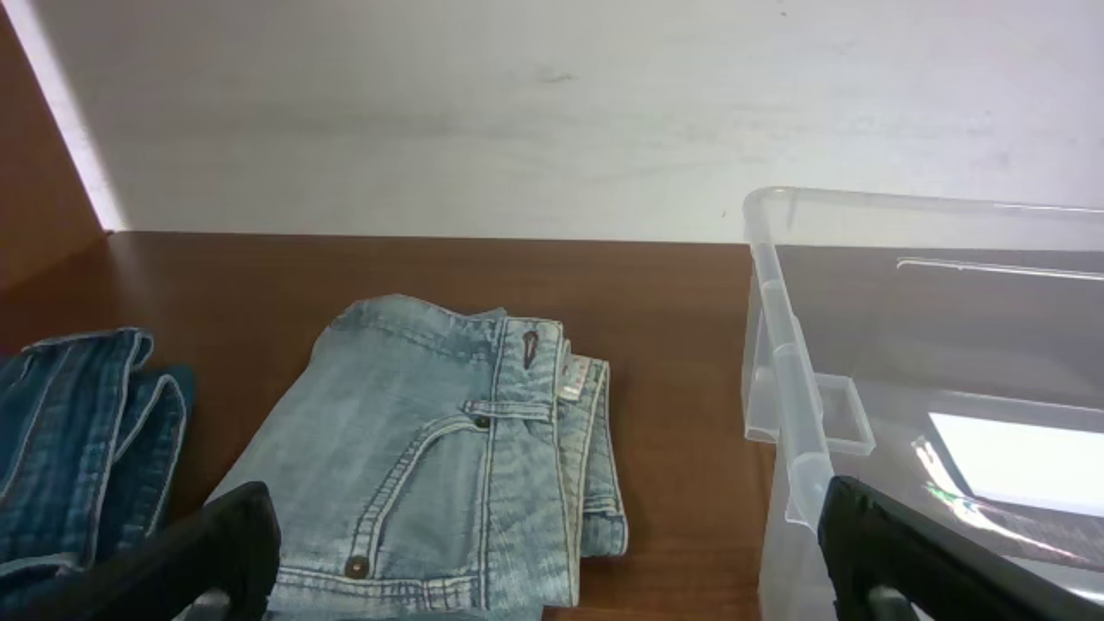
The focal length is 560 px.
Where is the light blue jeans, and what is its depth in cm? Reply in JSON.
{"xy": [426, 454], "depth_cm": 29.8}
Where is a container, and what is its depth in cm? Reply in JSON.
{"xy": [925, 347], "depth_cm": 38.3}
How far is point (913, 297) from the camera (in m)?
0.367
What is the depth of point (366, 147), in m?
0.601
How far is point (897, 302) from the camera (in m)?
0.370
